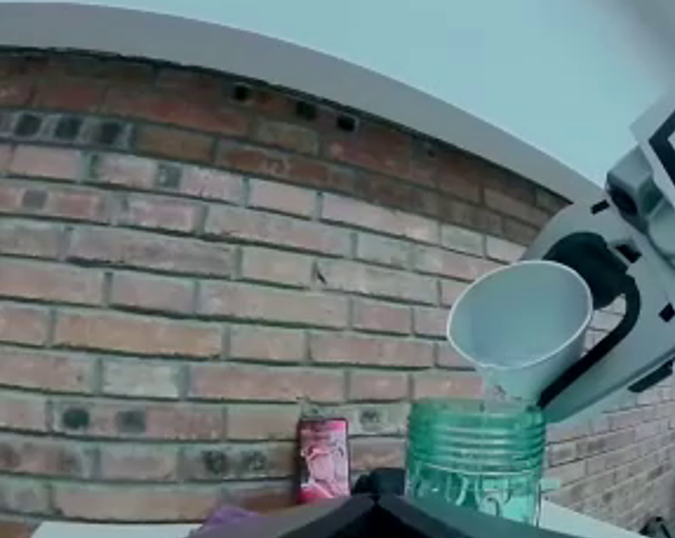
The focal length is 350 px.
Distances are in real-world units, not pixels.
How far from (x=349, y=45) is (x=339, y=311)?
415 millimetres

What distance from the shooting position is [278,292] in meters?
0.544

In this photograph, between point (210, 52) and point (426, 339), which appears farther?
point (426, 339)

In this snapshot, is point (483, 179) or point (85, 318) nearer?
point (85, 318)

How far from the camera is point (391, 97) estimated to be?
0.571 metres

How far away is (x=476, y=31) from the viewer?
65.2 cm

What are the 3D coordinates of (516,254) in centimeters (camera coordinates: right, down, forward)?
(40.7, -4.1, 76.0)

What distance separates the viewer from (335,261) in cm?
59.0

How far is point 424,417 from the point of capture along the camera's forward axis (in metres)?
0.140

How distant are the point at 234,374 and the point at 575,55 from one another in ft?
3.849

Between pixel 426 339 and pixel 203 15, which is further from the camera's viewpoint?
pixel 426 339

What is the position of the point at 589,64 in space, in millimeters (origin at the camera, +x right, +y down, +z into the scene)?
(721, -637, 859)

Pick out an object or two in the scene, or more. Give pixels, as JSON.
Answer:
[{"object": "cup", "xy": [528, 330]}]

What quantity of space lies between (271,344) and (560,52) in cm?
101.8

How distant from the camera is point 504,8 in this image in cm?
72.8

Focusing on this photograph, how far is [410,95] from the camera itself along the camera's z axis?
1.827 feet

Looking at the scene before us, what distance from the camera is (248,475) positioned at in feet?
1.521

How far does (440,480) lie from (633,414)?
1236mm
